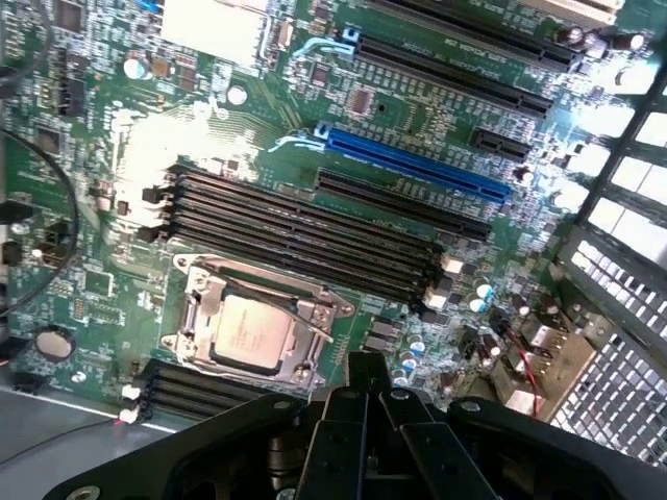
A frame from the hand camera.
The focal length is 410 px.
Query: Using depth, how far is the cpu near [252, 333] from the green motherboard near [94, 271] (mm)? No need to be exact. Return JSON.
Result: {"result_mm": 96}
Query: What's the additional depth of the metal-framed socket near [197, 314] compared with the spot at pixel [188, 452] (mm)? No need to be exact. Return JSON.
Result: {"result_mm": 152}
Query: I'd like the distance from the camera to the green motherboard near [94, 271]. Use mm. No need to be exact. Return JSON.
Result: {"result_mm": 231}
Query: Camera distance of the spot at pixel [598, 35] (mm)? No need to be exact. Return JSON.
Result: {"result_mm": 173}
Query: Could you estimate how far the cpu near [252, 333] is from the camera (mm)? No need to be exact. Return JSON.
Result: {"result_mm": 234}
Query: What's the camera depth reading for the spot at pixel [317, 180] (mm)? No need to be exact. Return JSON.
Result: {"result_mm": 194}
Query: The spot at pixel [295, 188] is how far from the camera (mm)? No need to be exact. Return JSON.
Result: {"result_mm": 207}
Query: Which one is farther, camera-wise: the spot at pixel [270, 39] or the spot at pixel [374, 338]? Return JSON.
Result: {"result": "spot at pixel [374, 338]"}
